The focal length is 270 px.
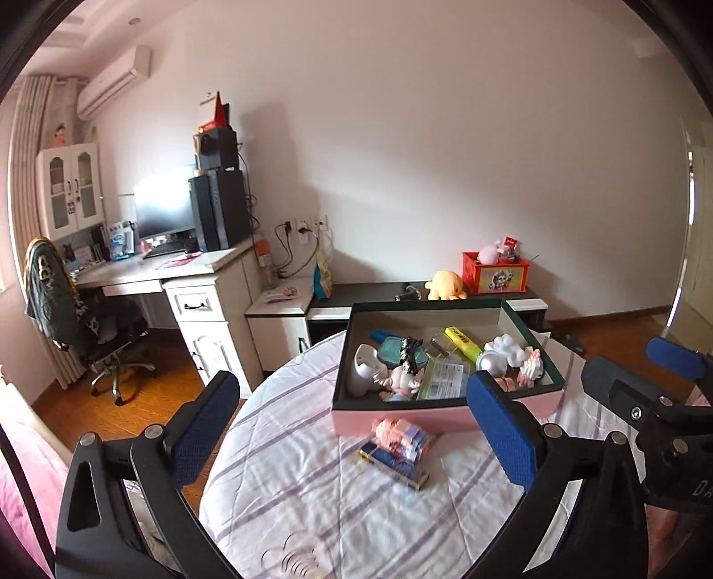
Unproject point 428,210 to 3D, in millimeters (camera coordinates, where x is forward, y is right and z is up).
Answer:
(1346, 402, 431)

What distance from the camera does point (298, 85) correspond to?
1126 millimetres

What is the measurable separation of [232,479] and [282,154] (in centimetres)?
142.5

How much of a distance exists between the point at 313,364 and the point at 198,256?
0.98m

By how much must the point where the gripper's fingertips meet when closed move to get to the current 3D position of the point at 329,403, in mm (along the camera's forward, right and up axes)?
(209, -27, -109)

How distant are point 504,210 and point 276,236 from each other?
1.27 m

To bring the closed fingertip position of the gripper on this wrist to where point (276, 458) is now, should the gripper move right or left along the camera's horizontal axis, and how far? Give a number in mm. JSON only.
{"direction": "left", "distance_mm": 82}

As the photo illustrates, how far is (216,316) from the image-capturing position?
3.465 ft

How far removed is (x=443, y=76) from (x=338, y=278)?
4.245 feet

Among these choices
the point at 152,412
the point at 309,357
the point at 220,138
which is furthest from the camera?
the point at 152,412

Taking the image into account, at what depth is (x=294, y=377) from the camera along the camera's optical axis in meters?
0.39

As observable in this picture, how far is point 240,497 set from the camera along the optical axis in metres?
0.21

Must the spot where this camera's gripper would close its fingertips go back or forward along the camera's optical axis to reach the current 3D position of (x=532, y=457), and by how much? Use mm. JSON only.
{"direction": "back", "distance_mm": 76}

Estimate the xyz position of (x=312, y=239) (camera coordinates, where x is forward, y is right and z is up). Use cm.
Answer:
(143.0, -20.2, 28.8)

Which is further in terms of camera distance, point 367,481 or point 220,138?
point 220,138

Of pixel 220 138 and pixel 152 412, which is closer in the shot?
pixel 220 138

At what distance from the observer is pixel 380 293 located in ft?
4.53

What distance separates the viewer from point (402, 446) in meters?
0.25

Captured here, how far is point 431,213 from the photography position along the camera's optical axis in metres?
1.35

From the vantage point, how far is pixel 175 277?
3.329 ft

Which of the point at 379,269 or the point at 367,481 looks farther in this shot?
the point at 379,269

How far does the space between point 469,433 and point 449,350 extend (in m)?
0.16

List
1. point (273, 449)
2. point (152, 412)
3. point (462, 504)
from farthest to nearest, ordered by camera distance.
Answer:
point (152, 412), point (273, 449), point (462, 504)

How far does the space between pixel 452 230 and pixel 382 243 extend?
0.39 metres

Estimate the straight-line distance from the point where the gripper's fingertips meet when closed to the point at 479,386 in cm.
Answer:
6.2

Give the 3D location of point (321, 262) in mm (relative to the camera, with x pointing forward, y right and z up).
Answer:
(1359, -147, 157)

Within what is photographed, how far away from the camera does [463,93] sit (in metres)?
1.08
